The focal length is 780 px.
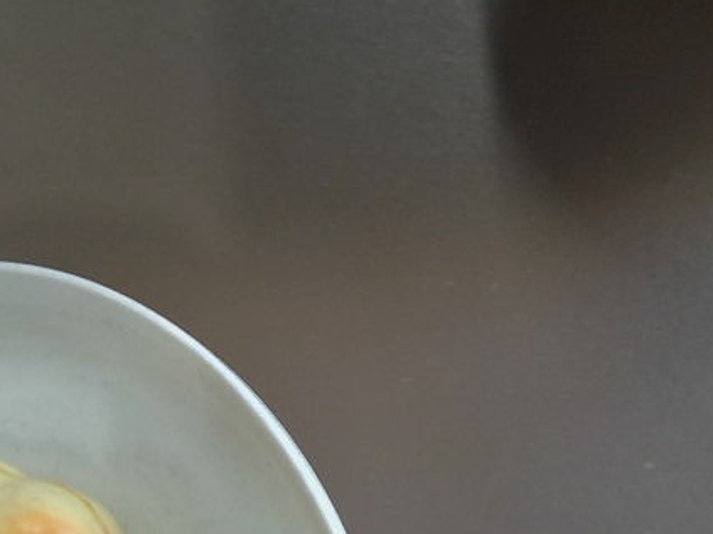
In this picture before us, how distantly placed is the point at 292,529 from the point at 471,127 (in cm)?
12.6

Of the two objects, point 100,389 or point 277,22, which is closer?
point 100,389

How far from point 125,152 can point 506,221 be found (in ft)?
0.399

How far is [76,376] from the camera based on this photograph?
18.6 centimetres

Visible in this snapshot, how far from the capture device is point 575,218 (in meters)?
0.221

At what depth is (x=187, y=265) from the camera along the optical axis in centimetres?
24.1

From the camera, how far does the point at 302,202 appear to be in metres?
0.237

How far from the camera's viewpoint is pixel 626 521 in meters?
0.208

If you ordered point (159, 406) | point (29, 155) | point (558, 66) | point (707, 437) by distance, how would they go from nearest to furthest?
point (159, 406) → point (707, 437) → point (558, 66) → point (29, 155)

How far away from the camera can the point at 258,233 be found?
238 millimetres

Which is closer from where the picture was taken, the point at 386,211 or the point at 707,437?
the point at 707,437

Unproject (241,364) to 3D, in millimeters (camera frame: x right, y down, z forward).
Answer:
(-35, 30, 234)

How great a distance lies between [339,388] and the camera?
8.94 inches

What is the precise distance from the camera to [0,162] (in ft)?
0.848

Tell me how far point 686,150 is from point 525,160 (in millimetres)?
42

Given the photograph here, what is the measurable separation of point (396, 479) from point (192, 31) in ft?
0.501

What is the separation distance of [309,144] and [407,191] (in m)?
0.034

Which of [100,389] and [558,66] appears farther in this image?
[558,66]

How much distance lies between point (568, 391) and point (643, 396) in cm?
1.9

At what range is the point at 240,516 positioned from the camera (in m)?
0.172

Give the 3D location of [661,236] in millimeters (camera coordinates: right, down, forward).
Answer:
(82, -8, 216)

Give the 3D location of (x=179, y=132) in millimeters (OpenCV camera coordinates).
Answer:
(-56, -43, 247)

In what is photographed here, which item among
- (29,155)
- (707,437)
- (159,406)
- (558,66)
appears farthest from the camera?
(29,155)
